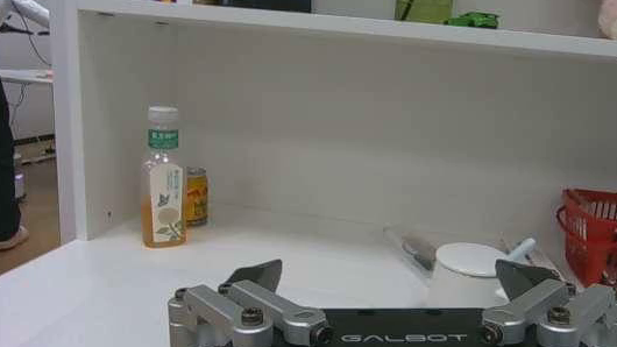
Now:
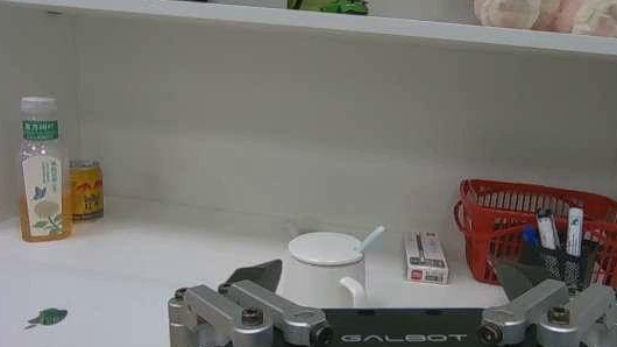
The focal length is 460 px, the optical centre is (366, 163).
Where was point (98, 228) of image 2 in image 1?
[209, 235]
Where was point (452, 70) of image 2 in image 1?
[554, 80]
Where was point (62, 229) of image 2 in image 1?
[180, 236]
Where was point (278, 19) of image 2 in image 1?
[419, 33]
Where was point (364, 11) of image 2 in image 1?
[495, 24]
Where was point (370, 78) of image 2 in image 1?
[471, 88]
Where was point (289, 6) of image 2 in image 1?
[397, 17]
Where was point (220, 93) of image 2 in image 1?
[318, 102]
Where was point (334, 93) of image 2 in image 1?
[434, 103]
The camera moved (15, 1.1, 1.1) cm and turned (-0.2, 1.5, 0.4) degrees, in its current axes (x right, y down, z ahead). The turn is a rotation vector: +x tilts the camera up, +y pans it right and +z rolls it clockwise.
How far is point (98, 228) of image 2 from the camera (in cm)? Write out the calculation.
Match in image 1: (209, 235)
Lens distortion: small
Corrected for the turn = (209, 235) rotated by (0.2, -1.5, -0.4) degrees = (196, 235)
Disparity in x = 196 - 98 = 98 px
Pixels from centre = 196 - 366 = -170 px
Depth = (focal length * move right - pixels from centre * move ahead) / disparity = (460 * 15 - (-170) * 1.1) / 98 = (6900 - (-187)) / 98 = 7087 / 98 = 72.3 cm
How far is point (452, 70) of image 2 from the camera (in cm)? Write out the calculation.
Match in image 1: (554, 80)
Lens distortion: small
Corrected for the turn = (554, 80) rotated by (0.2, -1.5, -0.4) degrees = (540, 78)
Disparity in x = 540 - 452 = 88 px
Pixels from centre = 540 - 366 = 174 px
Depth = (focal length * move right - pixels from centre * move ahead) / disparity = (460 * 15 - 174 * 1.1) / 88 = (6900 - 191.4) / 88 = 6708.6 / 88 = 76.2 cm
